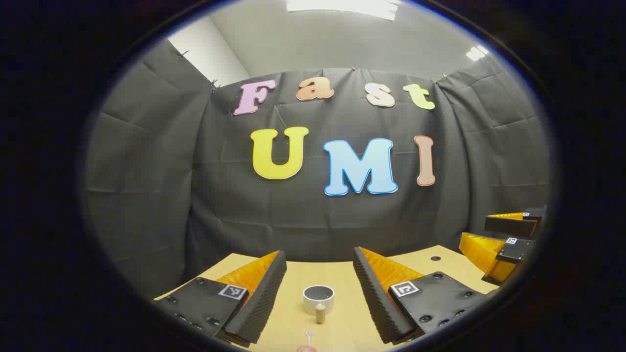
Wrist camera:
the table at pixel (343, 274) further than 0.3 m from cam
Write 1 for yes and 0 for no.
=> 1
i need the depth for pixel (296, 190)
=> 75.8 cm
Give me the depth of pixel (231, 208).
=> 76.3 cm
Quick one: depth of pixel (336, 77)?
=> 78.9 cm
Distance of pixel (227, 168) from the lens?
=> 77.7 cm
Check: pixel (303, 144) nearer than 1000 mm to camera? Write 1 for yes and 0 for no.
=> 1
